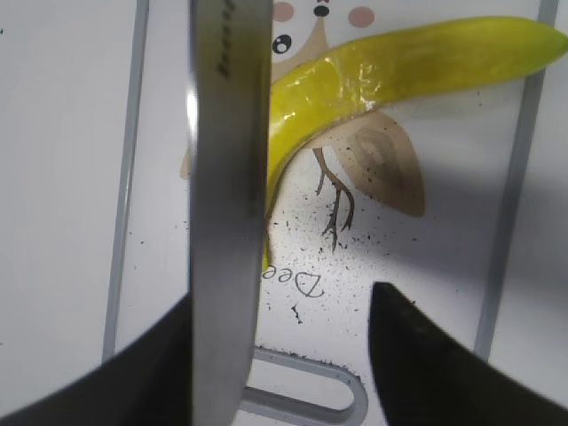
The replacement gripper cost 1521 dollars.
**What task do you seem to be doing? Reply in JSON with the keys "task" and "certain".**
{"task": "moving a long dark object held in the gripper above a surface with a yellow fruit on it", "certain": false}

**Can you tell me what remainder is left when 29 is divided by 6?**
A remainder of 5

**i need the depth for the banana located at column 399, row 62
(in millimetres) Roughly is fine.**
I'd say 199 mm.

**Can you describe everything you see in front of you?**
A shiny yellow banana, probably a toy, lies across a white surface printed with a cartoon deer and grey lines. A long, dark, blurry object stands out close to the camera on the left. The dark, out-of-focus shapes at the bottom edge look like the jaws of my gripper.

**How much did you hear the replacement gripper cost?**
The replacement gripper cost 1521 dollars.

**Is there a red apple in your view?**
No, I don't see a red apple.

**distance the spot at pixel column 122, row 346 and the spot at pixel column 270, row 219
(in millimetres) Roughly is fine.**
Approximately 130 mm.

